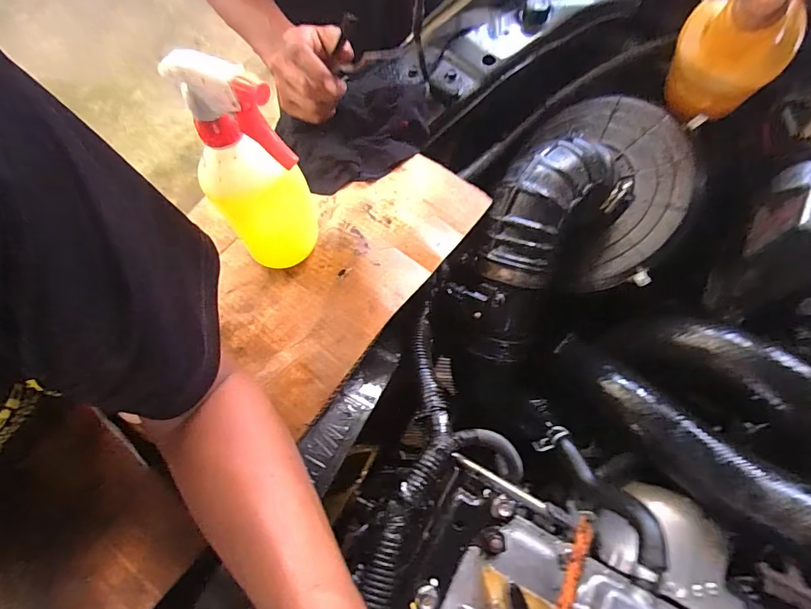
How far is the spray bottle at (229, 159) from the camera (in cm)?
34.9
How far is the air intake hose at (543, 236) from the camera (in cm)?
45.3
